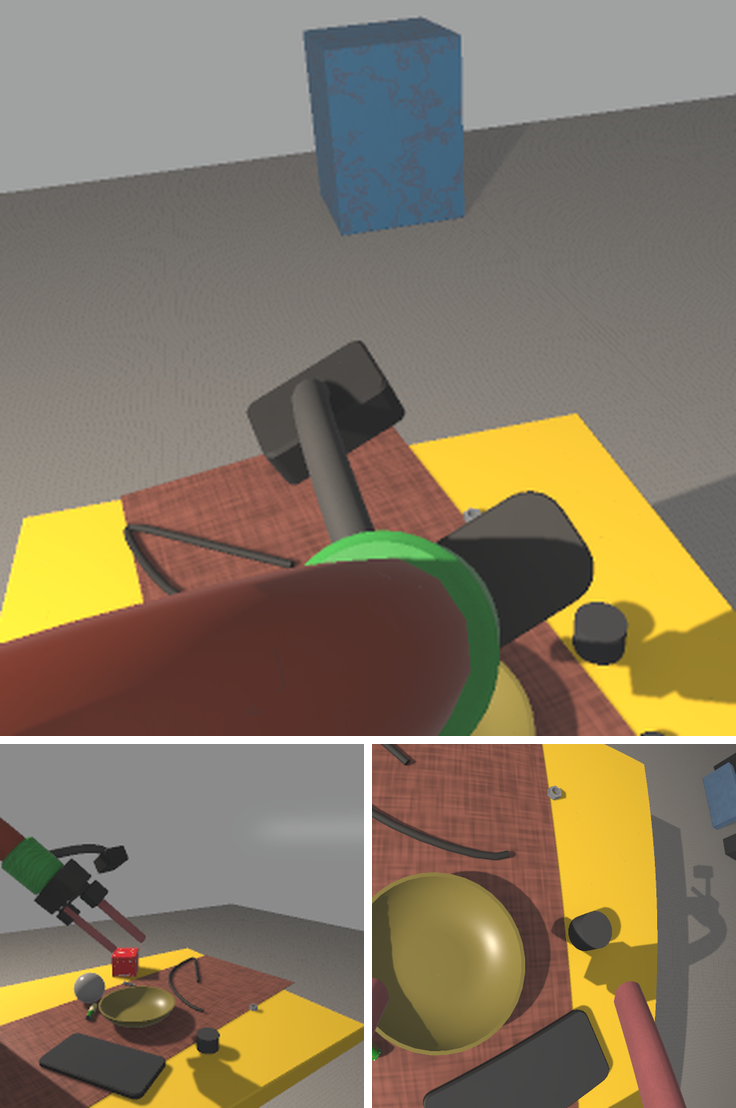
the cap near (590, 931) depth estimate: 28.5 centimetres
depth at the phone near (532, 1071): 25.1 centimetres
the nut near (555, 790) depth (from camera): 32.0 centimetres
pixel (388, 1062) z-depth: 20.6 centimetres
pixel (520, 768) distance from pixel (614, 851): 13.5 centimetres
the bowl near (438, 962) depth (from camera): 23.5 centimetres
